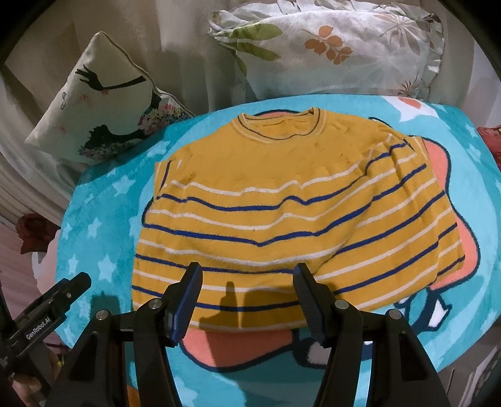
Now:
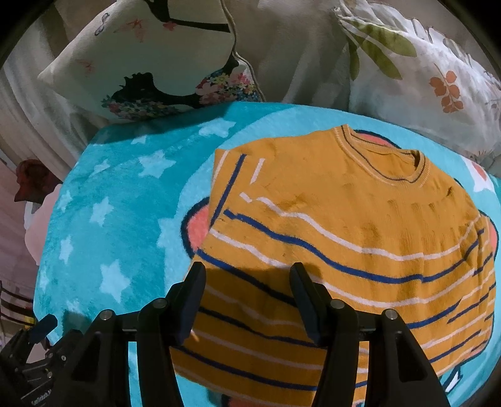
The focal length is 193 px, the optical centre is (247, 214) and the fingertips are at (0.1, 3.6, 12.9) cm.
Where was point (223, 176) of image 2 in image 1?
[159, 179]
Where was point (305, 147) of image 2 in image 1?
[210, 141]
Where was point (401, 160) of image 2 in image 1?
[296, 121]
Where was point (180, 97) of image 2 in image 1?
[129, 134]
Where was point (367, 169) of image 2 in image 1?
[258, 139]
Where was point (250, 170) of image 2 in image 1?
[173, 170]
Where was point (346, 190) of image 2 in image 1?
[237, 160]
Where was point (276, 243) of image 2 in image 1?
[181, 204]
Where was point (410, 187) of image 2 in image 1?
[302, 138]
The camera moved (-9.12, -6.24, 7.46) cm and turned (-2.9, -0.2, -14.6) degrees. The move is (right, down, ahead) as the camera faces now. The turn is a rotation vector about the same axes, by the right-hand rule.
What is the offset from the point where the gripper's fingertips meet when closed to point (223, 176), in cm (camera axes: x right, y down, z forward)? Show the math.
Same point in image 1: (159, 179)
Lens distortion: too large to triangulate
Estimated depth: about 19.5 cm
Right of the camera: about -2.5 cm
Down from the camera: about -4.0 cm
Offset = (right, down, depth) - fingertips = (-2.5, -4.0, 19.5) - (0.1, 3.6, 12.9) = (-2.6, -7.6, 6.6) cm
If I closed now, would that point be between the fingertips? no
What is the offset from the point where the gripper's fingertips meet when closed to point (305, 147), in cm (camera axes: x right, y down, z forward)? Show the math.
Same point in image 1: (210, 141)
Lens distortion: too large to triangulate
Estimated depth: about 20.2 cm
Right of the camera: about 6.6 cm
Down from the camera: about -7.6 cm
Offset = (right, down, depth) - fingertips = (6.6, -7.6, 20.2) - (0.1, 3.6, 12.9) = (6.5, -11.2, 7.3) cm
If I closed now, would that point be between the fingertips? no
